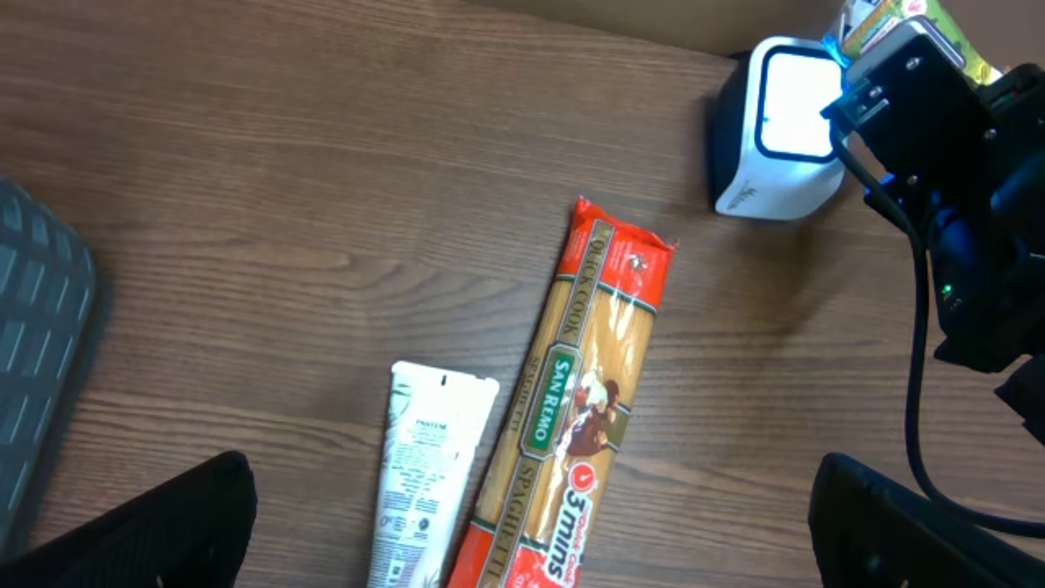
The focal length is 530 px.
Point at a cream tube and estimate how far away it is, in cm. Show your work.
Pixel: (441, 400)
Edge pixels: (380, 473), (466, 483)
Apparent size = sqrt((466 - 380)^2 + (483 - 473)^2) = 87 px
Physical size ≈ 5.7 cm
Depth = focal length * physical size / apparent size = 530 * 5.7 / 87 = 34.7 cm
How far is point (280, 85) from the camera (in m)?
0.43
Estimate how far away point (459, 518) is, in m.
0.37
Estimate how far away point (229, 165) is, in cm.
40.9
